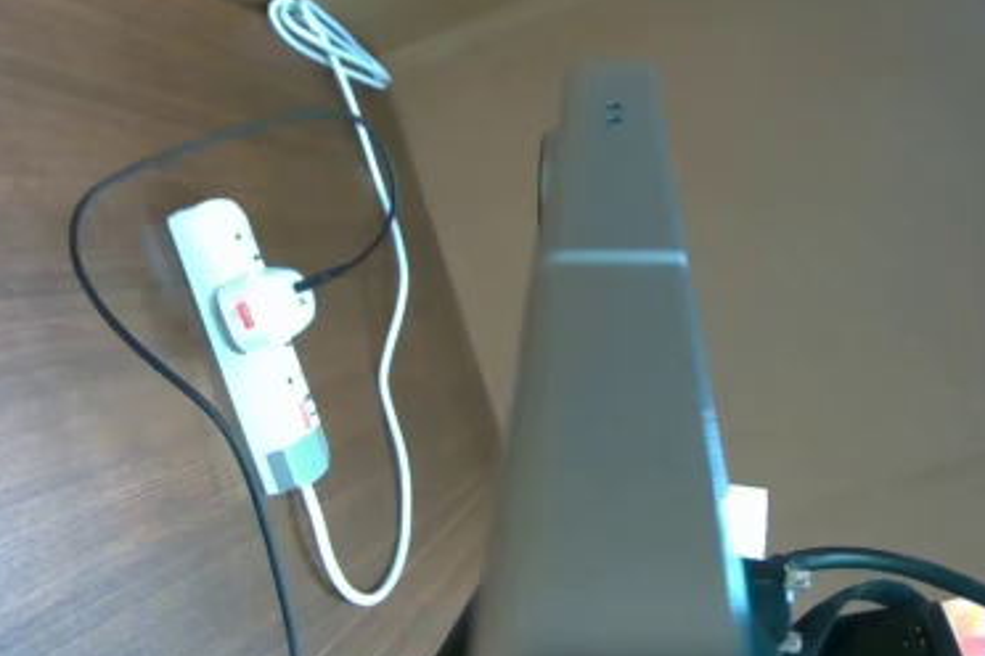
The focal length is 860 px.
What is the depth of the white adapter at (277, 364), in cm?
58.5
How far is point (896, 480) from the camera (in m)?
0.895
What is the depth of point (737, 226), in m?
0.901
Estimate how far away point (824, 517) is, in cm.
90.9
